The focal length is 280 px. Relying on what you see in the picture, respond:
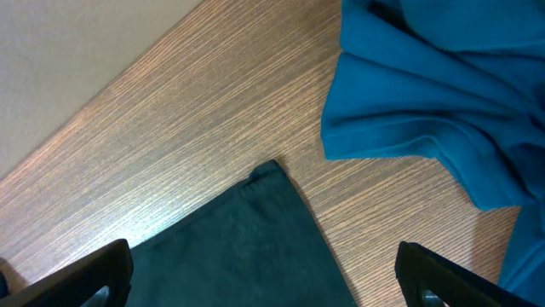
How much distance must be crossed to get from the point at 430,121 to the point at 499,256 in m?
0.114

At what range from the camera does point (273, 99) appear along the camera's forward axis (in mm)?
264

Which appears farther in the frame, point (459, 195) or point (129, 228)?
point (129, 228)

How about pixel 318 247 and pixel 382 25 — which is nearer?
pixel 382 25

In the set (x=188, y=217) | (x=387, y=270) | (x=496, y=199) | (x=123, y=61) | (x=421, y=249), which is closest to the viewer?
(x=421, y=249)

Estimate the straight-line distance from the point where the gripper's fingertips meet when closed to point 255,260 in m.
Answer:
0.175

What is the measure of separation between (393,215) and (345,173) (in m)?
0.052

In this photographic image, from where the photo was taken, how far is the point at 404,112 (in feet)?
0.722

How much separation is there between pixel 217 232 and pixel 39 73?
22.7 centimetres

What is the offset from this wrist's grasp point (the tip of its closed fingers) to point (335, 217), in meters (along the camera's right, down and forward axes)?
(0.058, 0.022, 0.146)

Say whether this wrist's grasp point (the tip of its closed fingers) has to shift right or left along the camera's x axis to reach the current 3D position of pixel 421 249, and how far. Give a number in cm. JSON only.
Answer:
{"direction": "right", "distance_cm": 4.6}

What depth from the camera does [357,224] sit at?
23.5cm

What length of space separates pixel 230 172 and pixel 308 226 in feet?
0.294

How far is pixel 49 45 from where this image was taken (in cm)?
24.2

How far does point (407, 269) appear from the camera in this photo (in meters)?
0.089

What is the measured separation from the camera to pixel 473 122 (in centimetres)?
20.2

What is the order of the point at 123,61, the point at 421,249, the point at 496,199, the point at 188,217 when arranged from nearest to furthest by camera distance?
the point at 421,249
the point at 496,199
the point at 188,217
the point at 123,61

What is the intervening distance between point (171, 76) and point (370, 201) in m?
0.236

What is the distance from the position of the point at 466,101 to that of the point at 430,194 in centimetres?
7.6

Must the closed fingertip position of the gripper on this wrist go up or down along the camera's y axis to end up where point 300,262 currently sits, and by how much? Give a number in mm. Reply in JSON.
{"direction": "down", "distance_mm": 63}

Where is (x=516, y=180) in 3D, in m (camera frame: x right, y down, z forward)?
(0.176, 0.020, 0.196)

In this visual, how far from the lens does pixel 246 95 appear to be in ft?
0.892

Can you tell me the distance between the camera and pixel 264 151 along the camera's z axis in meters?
0.263

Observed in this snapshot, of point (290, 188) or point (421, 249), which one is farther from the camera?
point (290, 188)

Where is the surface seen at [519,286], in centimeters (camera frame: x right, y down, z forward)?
(17.3, 9.2, 19.0)

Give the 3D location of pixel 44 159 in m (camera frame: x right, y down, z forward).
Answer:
(-0.278, 0.009, 0.337)

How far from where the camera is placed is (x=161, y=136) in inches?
11.59
